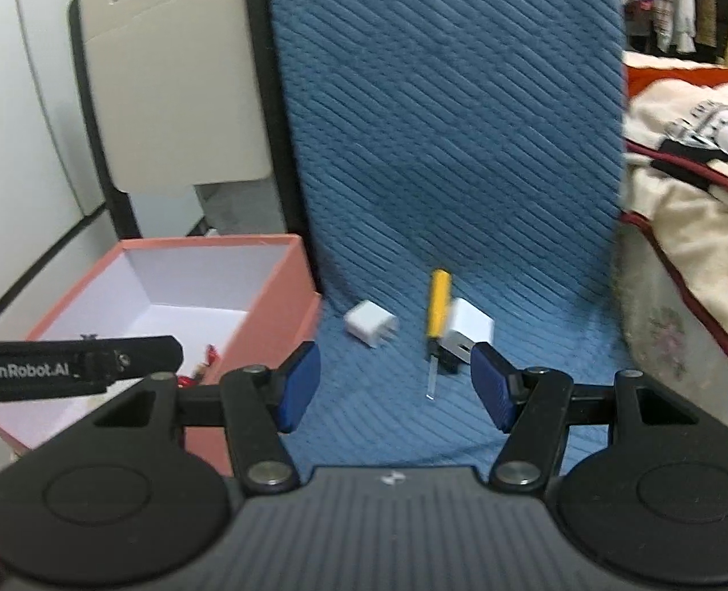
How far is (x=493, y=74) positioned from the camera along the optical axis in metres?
0.357

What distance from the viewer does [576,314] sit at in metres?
0.455

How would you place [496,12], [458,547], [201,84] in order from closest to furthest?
[458,547] < [496,12] < [201,84]

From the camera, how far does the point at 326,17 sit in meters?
0.353

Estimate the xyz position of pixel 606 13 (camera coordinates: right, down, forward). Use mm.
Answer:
(229, -263, 287)

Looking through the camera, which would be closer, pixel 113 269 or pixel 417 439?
pixel 417 439

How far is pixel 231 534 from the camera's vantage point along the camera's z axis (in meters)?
0.048

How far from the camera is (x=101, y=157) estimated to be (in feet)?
1.729

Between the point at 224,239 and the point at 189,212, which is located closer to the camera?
the point at 224,239

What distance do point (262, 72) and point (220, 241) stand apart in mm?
215

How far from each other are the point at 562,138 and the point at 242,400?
409 mm

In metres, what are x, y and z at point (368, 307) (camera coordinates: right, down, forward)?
(0.005, 0.014, 0.499)

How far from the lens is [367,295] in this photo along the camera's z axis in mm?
513

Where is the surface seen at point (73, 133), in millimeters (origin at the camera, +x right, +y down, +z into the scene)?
(-537, -273, 595)

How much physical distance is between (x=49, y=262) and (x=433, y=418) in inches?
26.13

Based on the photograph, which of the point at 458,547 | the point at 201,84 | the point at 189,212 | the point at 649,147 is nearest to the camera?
the point at 458,547

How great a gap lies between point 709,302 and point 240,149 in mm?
494

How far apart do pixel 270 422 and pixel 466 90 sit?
1.277 ft

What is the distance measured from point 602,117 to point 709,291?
20.5 centimetres

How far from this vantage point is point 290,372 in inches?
4.29

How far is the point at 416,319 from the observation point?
499 mm

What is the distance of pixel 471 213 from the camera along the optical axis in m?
0.447

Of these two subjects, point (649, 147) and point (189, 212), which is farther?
point (189, 212)
